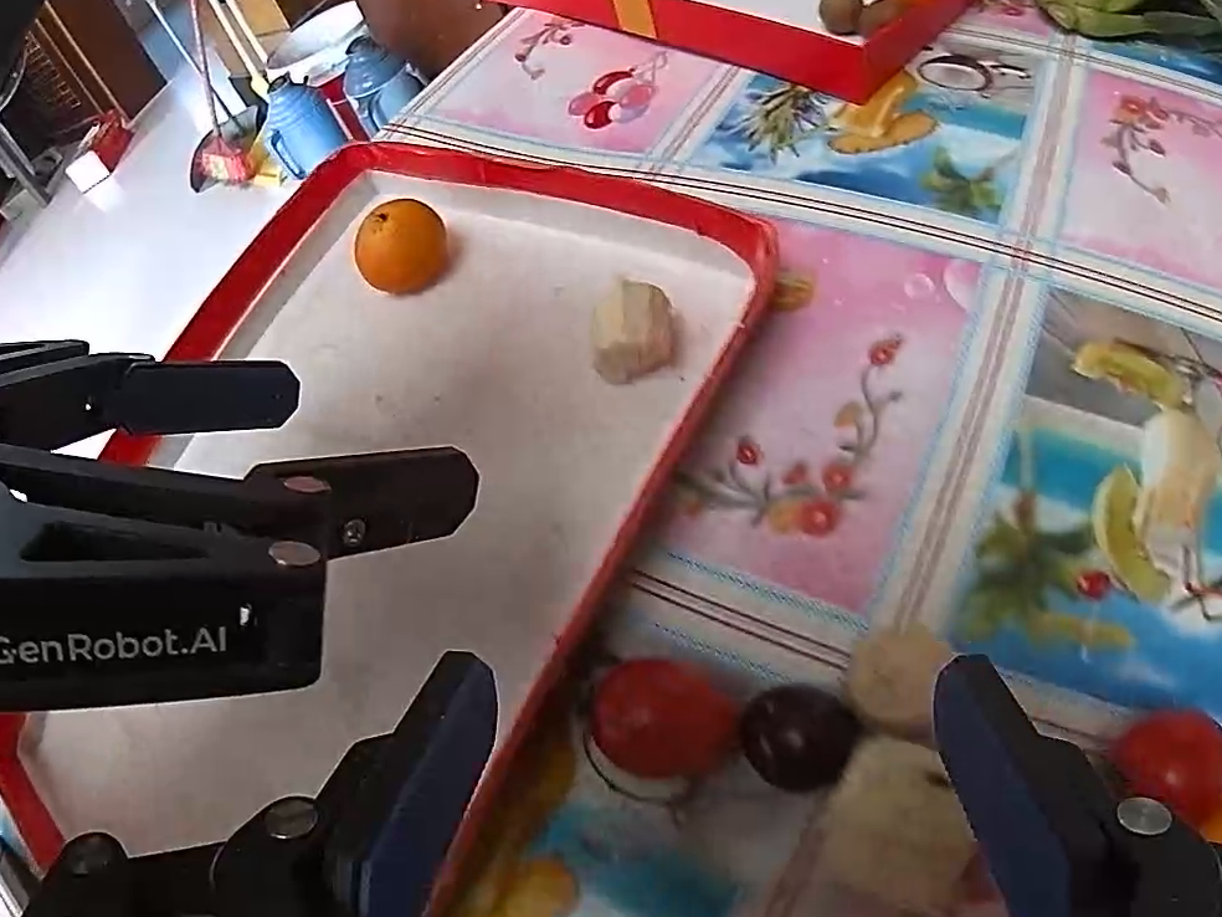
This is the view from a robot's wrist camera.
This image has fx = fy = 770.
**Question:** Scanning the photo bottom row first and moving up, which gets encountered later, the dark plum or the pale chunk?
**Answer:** The pale chunk

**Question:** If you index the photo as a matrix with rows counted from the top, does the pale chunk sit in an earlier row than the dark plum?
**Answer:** Yes

